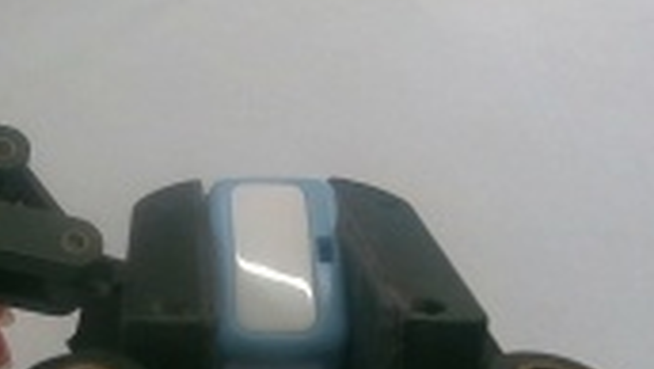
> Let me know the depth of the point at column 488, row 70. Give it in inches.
14 in
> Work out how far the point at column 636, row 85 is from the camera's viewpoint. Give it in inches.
13 in
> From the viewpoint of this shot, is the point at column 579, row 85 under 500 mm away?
yes
